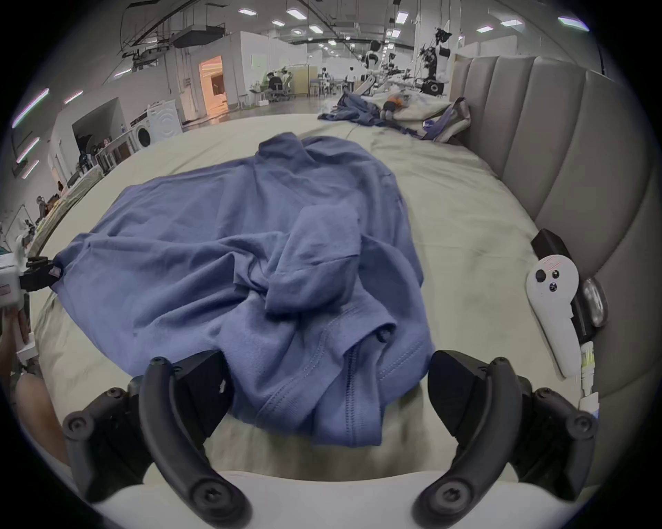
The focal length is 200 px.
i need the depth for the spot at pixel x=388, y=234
Roughly 156 mm.
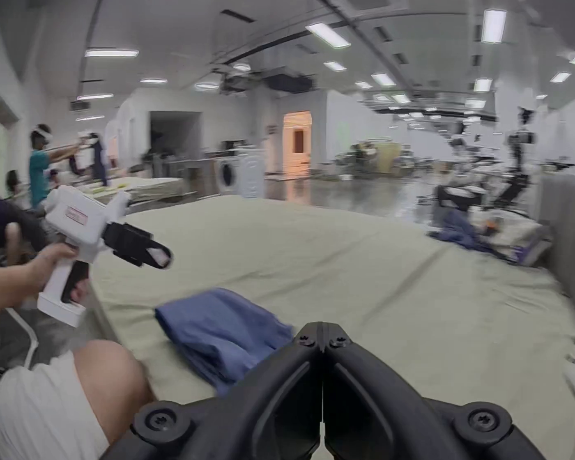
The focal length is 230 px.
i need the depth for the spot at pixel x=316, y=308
Roughly 462 mm.
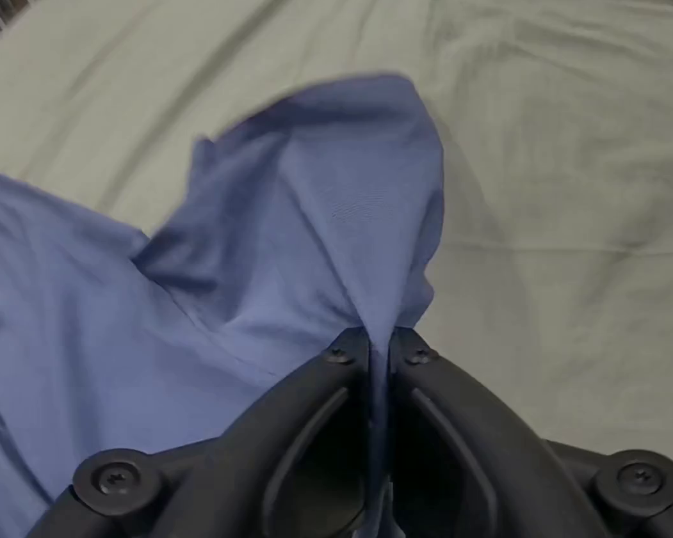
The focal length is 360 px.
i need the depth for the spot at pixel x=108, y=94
Roughly 318 mm.
